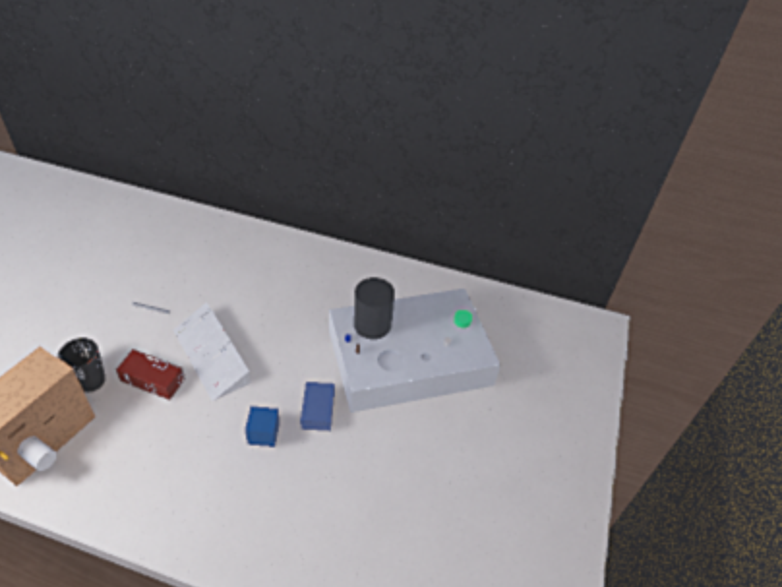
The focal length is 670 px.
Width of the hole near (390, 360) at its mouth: 0.033 m
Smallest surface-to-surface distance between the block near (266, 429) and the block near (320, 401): 0.026 m
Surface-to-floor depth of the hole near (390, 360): 0.007 m
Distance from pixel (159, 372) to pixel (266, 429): 0.158 m
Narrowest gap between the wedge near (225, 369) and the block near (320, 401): 0.070 m
